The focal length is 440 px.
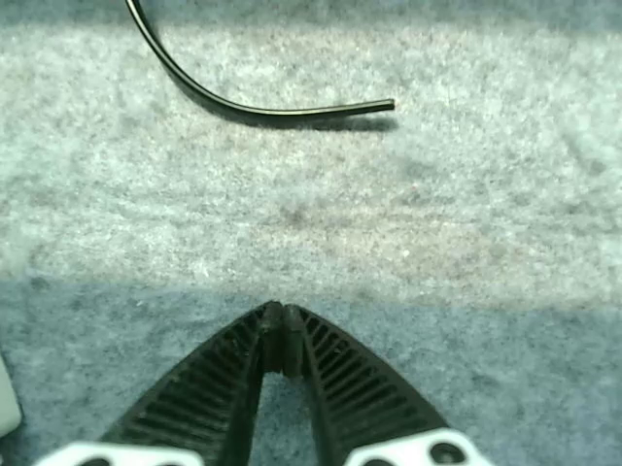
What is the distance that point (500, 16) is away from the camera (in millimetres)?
149

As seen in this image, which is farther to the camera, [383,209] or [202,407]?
[383,209]

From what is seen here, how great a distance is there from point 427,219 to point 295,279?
0.151 ft

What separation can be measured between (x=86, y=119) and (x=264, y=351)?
0.355 ft

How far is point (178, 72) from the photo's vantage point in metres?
0.144

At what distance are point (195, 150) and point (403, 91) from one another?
0.240 feet

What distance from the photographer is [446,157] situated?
14.2 cm

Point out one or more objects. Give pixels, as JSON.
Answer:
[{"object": "loose cord", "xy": [255, 110]}]

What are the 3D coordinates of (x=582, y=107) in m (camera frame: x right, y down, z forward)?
(0.083, -0.041, 0.142)

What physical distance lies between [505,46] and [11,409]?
7.53 inches

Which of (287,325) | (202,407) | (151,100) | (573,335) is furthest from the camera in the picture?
(151,100)

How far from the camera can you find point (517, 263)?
136 millimetres

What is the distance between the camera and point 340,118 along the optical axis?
147mm

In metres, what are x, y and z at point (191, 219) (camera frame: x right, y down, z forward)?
(-0.044, -0.005, 0.146)

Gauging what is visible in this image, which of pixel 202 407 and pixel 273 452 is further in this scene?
pixel 273 452

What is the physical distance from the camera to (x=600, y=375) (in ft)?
0.423

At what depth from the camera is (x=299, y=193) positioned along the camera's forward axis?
0.474 ft

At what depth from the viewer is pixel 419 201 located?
141 mm
